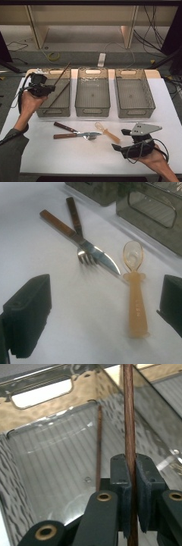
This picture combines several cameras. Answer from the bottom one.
distance camera the spot at (25, 522)
No need to be exact. Tell me briefly.

Roughly 177 mm.

Less than 400 mm from the camera: is that where the spot at (123, 446) is?

Yep.

In this picture, how far from the camera is the spot at (76, 368)? No need to be exact. Answer in a sentence.

The spot at (76, 368) sits about 246 mm away.

